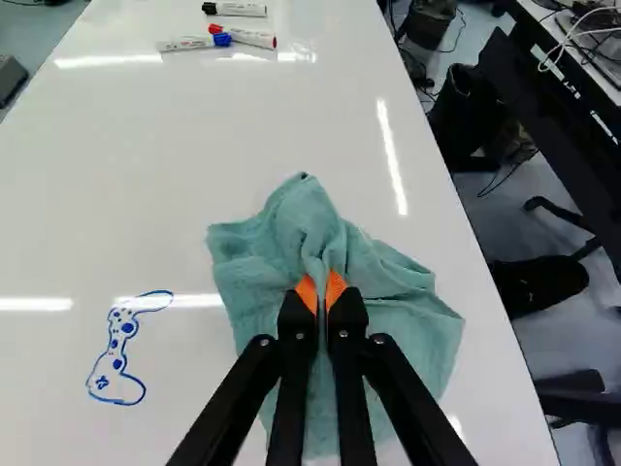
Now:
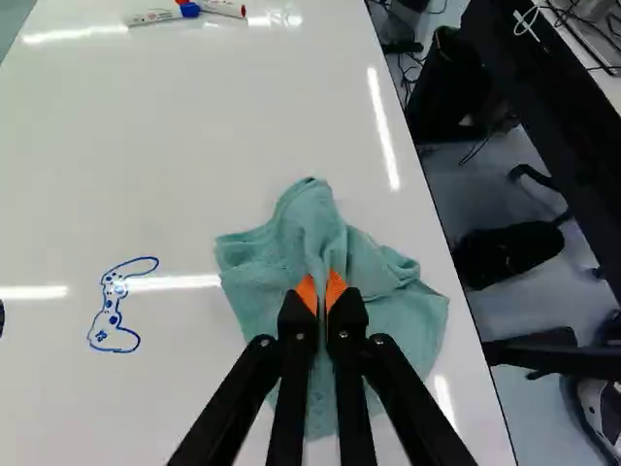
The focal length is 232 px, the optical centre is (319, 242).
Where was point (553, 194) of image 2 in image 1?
[570, 227]
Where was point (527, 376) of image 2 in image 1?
[551, 424]
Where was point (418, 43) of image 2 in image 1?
[430, 79]
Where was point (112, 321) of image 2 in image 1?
[115, 366]
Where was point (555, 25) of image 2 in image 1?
[581, 63]
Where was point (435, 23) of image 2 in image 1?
[447, 61]
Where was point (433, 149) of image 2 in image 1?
hidden
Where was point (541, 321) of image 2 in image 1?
[566, 363]
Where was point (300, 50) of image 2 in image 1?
[330, 82]
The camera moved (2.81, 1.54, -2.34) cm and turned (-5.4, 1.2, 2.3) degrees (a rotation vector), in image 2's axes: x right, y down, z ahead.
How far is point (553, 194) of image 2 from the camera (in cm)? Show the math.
Match in image 1: (570, 227)
Lens distortion: too large to triangulate
Depth ≈ 126.1 cm
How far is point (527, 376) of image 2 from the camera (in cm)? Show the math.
Match in image 1: (551, 424)
Lens distortion: too large to triangulate
Depth ≈ 94.9 cm
